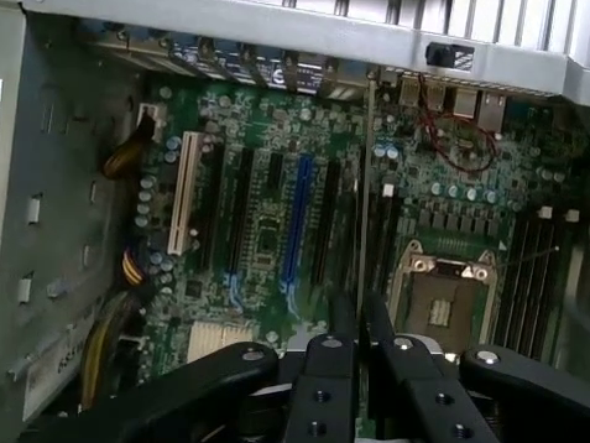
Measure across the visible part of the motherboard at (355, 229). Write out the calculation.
True size ≈ 32.2 cm
Edge pixels: (134, 229), (570, 229)
Size in pixels = 570 − 134 = 436 px
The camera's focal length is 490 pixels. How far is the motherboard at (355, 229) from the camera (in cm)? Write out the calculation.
Depth = focal length × true size ÷ size in pixels = 490 × 32.2 ÷ 436 = 36.2 cm
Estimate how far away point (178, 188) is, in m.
0.338
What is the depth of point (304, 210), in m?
0.348
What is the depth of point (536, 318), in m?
0.366
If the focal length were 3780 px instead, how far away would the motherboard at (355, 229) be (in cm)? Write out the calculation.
Depth = focal length × true size ÷ size in pixels = 3780 × 32.2 ÷ 436 = 279.2 cm
